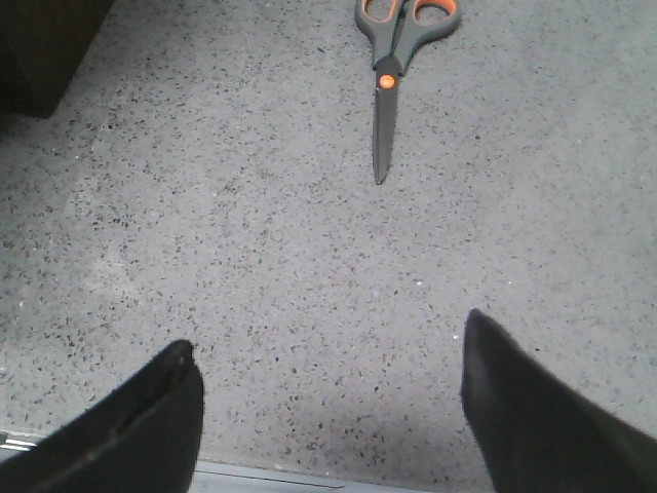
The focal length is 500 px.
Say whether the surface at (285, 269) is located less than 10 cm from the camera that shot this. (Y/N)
N
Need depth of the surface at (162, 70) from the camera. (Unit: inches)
13.0 in
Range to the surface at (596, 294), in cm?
29.3 cm
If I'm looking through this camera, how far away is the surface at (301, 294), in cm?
27.0 cm
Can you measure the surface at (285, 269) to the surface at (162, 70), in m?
0.161 m
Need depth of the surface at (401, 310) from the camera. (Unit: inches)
10.7 in
